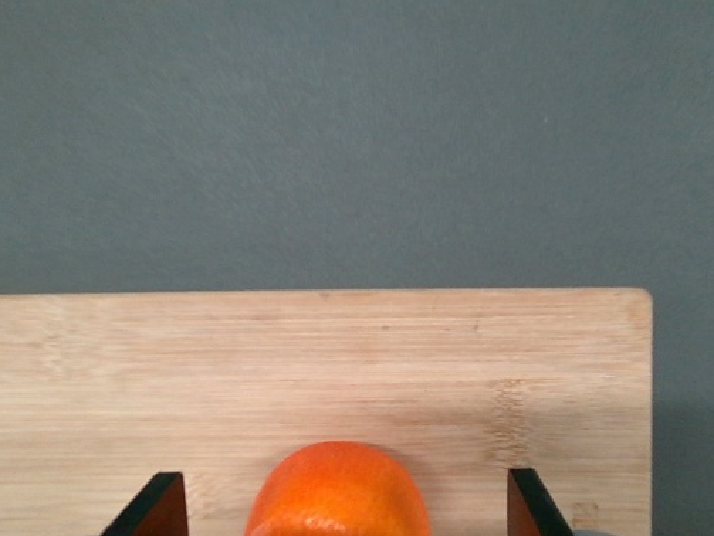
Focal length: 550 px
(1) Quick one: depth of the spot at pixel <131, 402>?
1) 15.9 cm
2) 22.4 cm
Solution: 2) 22.4 cm
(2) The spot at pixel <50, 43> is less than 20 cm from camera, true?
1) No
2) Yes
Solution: 1) No
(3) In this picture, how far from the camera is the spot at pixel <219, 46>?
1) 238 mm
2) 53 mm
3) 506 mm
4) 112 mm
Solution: 1) 238 mm
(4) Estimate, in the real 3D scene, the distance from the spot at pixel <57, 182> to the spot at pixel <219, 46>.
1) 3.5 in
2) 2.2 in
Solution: 1) 3.5 in
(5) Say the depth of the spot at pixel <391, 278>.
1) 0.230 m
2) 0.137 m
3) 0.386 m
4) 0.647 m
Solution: 1) 0.230 m
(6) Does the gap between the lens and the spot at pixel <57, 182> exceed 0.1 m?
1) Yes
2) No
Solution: 1) Yes
